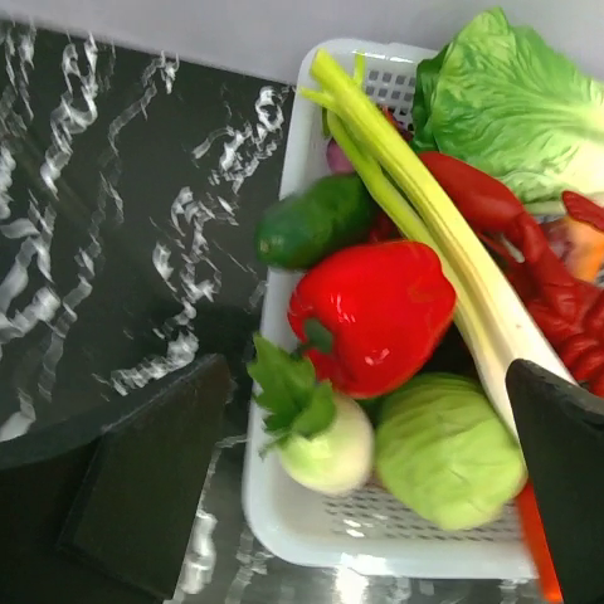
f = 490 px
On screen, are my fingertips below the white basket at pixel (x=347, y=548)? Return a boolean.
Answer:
False
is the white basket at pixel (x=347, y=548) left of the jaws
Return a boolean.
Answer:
True
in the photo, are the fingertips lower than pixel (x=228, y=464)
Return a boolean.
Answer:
False
